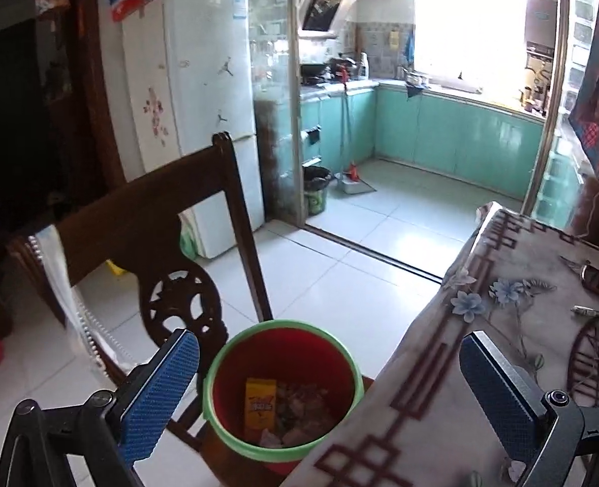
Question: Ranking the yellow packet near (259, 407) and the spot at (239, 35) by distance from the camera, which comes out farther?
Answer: The spot at (239, 35).

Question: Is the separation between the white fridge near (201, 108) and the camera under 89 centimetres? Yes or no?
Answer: No.

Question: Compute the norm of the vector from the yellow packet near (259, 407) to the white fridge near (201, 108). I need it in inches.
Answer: 53.0 inches.

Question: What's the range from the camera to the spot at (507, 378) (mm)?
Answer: 71 millimetres.

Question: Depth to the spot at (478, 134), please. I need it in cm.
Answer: 218.1 centimetres.

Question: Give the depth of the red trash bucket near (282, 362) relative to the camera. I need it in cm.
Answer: 56.2 centimetres.

